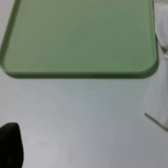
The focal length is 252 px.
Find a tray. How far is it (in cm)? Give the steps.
Location: (79, 25)
Endpoints: (7, 26), (154, 26)
Span in pixels = 154 − 7 = 147 px
Physical span ≈ 26.6 cm
Distance = focal length × physical span ÷ span in pixels = 252 × 26.6 ÷ 147 = 45.6 cm
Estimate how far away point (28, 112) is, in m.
0.381
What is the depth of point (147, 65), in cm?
41.4
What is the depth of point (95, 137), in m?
0.358
